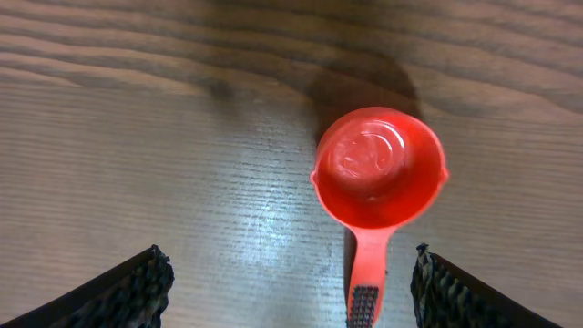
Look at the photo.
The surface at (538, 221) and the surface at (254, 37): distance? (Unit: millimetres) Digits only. 207
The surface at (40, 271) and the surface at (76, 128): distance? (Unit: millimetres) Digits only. 108
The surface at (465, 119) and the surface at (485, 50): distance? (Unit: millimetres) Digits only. 38
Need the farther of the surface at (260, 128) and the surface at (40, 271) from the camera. surface at (40, 271)
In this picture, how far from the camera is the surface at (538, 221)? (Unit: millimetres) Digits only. 185
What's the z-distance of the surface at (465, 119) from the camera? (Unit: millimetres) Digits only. 170
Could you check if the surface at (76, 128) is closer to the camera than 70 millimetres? no
